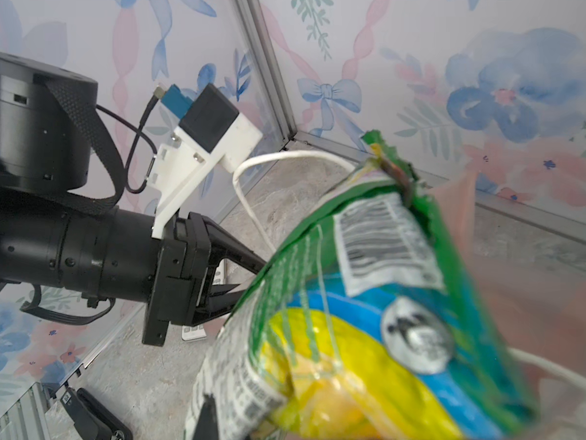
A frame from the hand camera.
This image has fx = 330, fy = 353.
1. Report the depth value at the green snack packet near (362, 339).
6.6 centimeters
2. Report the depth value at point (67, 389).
48.1 centimeters
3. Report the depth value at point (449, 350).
6.2 centimeters
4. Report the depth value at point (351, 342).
6.6 centimeters
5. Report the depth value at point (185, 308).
18.9 centimeters
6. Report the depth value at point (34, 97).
14.1 centimeters
